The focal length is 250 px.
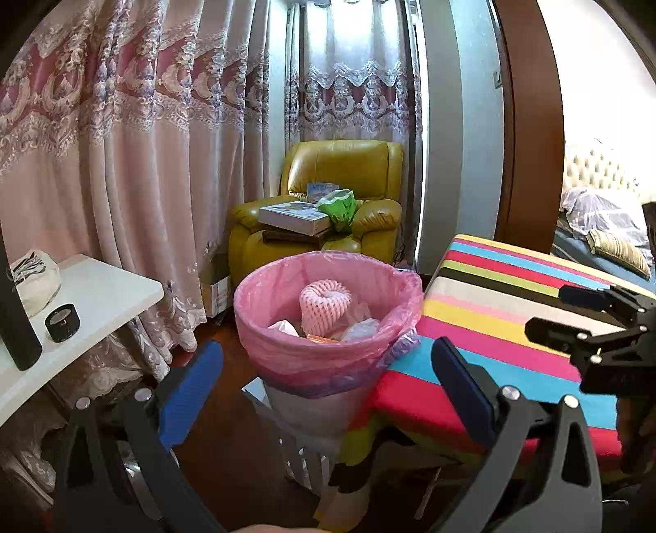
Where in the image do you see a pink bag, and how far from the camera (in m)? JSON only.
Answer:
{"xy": [263, 288], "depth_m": 0.384}

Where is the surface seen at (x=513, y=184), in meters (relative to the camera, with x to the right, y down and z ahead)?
(0.674, -0.311, 0.696)

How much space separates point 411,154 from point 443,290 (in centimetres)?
161.0

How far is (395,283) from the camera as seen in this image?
368 millimetres

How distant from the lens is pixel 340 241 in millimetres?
1197

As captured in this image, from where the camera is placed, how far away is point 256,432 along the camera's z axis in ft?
2.638

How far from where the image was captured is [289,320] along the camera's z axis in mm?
440

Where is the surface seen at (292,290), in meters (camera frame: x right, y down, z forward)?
(-0.062, 0.036, 0.434)

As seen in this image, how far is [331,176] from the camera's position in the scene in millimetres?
1612

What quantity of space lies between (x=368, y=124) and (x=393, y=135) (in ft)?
0.709

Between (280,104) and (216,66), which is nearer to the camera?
(216,66)

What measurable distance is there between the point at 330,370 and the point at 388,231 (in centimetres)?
97.2

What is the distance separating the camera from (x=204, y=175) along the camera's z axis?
1148mm

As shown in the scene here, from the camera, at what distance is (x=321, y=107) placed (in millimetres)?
1732

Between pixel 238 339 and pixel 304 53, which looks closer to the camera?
pixel 238 339

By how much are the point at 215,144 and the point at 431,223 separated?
147.8 cm

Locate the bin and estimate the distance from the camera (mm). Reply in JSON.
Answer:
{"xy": [328, 361], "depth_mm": 232}

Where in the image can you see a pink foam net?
(324,304)

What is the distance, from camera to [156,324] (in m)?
0.909

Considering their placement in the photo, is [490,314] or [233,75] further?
[233,75]
